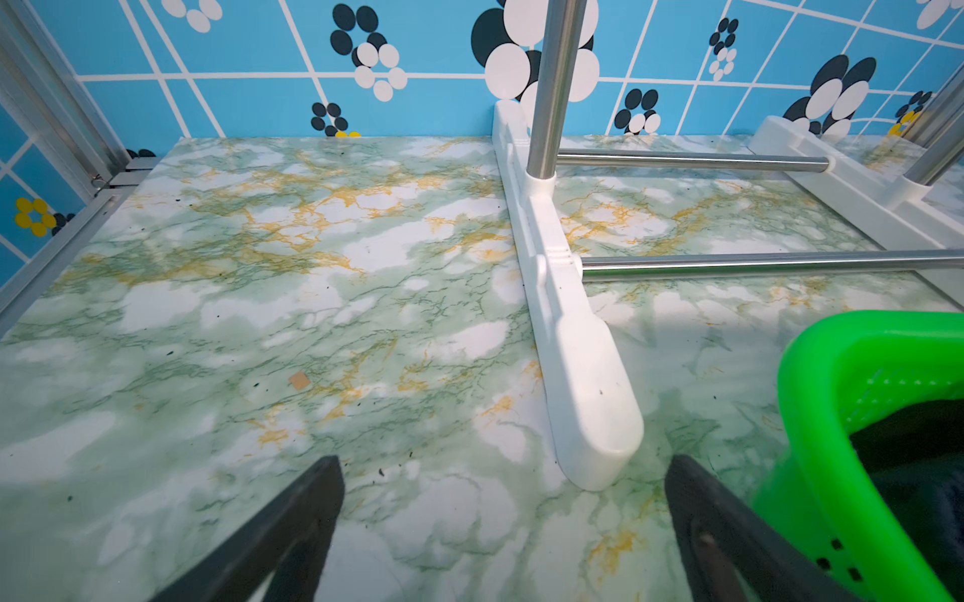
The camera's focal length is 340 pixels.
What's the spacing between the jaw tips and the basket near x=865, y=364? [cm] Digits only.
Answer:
16.2
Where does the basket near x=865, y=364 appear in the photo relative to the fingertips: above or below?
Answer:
above
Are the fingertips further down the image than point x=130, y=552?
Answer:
no
